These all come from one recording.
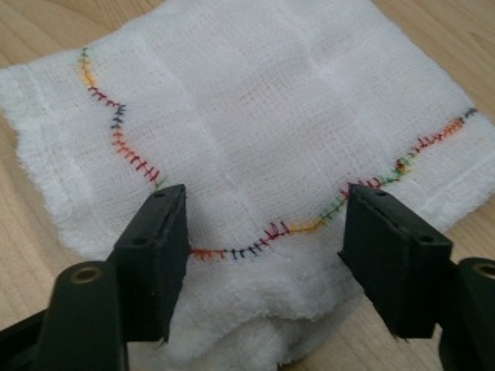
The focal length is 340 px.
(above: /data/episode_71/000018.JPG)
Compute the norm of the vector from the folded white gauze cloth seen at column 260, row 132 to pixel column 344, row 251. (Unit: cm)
4.4 cm.
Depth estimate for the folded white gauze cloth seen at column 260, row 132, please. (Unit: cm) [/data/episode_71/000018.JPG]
10.6 cm.
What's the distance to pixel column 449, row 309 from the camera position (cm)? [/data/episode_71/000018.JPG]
6.4 cm.
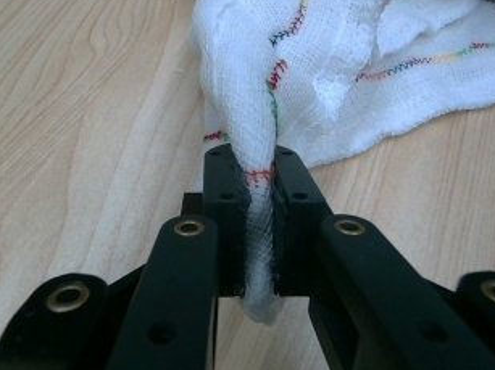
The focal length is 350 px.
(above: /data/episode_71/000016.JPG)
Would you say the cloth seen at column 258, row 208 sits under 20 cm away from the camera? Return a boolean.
True
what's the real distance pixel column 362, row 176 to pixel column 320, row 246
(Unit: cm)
7.1 cm.
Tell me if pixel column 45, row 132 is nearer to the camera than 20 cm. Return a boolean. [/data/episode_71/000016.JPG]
True
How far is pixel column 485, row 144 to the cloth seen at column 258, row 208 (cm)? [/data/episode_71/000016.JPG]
11.2 cm.
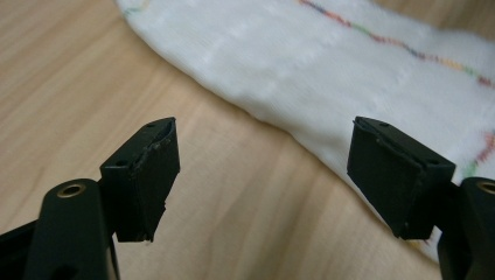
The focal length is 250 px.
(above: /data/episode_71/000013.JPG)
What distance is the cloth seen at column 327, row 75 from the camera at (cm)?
15.5 cm.
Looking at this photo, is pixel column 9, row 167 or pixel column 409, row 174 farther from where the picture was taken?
Pixel column 9, row 167.
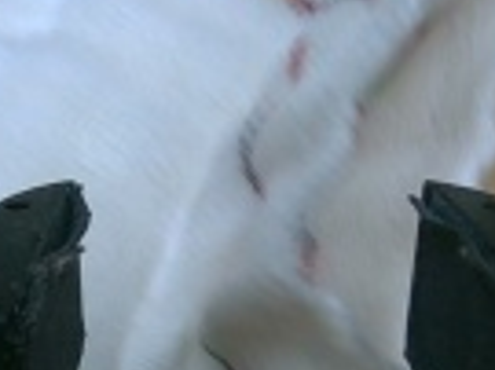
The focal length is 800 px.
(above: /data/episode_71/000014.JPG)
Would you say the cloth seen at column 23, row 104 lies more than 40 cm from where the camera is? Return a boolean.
False
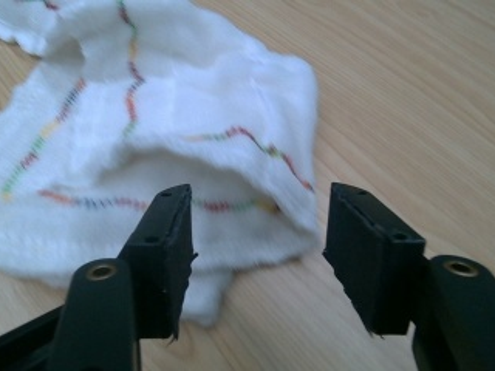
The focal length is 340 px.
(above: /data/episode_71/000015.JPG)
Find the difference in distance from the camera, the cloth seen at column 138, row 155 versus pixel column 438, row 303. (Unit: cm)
10.0 cm.
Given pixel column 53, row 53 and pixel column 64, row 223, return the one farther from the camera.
Pixel column 53, row 53.
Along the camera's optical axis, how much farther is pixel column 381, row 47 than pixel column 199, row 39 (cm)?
3.6 cm.
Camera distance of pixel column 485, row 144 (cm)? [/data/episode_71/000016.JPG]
15.0 cm.
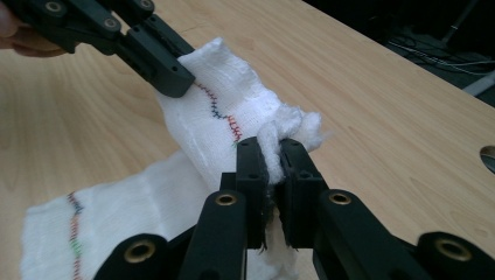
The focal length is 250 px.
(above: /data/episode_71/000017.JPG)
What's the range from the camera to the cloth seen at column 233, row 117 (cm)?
12.9 cm.
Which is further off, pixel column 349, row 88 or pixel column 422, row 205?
Pixel column 349, row 88.
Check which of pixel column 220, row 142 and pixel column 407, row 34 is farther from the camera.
Pixel column 407, row 34.
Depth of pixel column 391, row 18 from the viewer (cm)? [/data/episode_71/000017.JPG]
140.4 cm.
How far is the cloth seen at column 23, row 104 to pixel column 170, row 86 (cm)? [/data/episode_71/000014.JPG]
2.9 cm.
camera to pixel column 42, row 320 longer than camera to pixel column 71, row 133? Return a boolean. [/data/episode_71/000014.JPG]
False
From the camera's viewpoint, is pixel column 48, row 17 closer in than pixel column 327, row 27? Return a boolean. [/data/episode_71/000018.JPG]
False
